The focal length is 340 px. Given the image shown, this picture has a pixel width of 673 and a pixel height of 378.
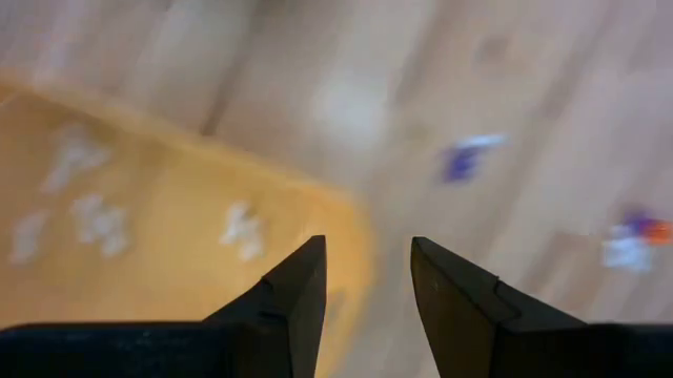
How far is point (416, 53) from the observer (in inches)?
8.41

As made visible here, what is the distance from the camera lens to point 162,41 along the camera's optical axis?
0.178m

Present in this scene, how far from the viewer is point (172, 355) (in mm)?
36

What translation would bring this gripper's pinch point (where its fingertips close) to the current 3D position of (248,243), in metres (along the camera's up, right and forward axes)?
(-0.013, -0.067, 0.102)

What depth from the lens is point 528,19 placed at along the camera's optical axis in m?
0.228

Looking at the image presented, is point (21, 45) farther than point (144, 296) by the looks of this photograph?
No

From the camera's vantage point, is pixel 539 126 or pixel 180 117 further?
pixel 539 126

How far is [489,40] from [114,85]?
22.7cm

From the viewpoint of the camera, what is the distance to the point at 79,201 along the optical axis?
7.14 inches

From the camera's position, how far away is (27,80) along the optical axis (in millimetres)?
168

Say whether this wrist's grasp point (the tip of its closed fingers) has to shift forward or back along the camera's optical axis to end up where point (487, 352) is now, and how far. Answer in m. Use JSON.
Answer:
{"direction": "back", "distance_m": 0.047}

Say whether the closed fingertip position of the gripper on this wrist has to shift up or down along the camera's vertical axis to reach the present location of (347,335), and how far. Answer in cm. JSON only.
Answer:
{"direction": "down", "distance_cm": 8.7}

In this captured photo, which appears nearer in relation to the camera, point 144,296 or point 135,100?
point 135,100

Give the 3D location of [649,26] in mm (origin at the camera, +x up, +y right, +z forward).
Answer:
(124, 232, 253)

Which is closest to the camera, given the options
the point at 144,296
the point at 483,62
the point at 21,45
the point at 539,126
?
the point at 21,45

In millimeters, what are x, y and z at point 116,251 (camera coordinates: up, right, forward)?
(-34, -127, 193)

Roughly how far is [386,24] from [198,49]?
0.360 ft

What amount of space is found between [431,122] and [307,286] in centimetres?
18.2

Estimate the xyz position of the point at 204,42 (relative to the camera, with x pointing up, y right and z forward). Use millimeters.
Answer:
(81, -73, 183)

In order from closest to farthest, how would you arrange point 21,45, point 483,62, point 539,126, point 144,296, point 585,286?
1. point 21,45
2. point 144,296
3. point 483,62
4. point 539,126
5. point 585,286

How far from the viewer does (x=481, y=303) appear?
65mm

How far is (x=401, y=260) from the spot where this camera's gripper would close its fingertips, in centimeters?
14.5

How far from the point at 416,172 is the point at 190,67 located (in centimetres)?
15.3

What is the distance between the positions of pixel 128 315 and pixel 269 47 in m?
0.179

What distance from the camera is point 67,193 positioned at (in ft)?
0.588

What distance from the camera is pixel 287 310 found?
0.062 metres

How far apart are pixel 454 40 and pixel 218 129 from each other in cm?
15.8
